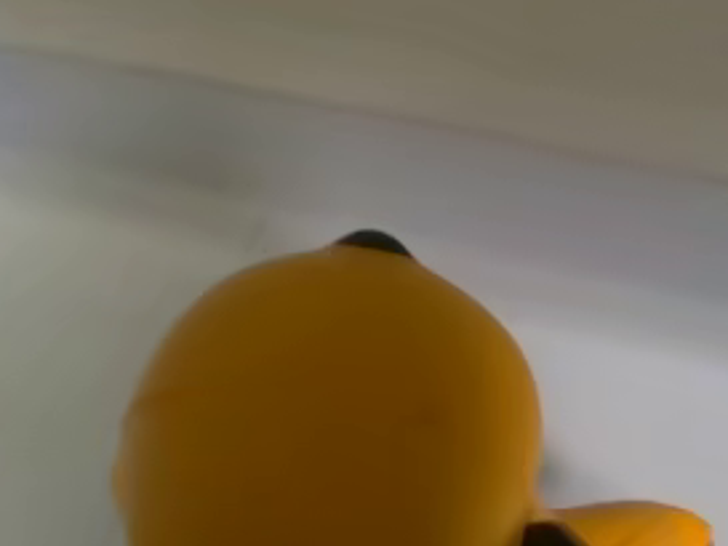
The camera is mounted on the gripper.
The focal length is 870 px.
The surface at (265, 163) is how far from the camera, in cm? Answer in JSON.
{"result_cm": 26.5}
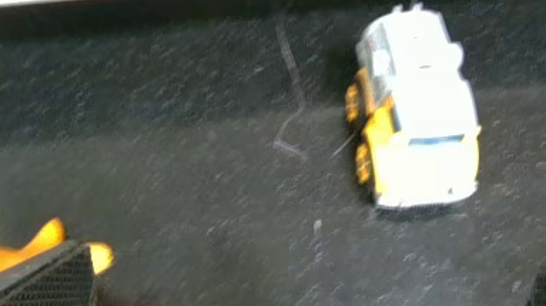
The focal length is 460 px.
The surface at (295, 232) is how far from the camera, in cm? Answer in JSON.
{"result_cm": 27.5}
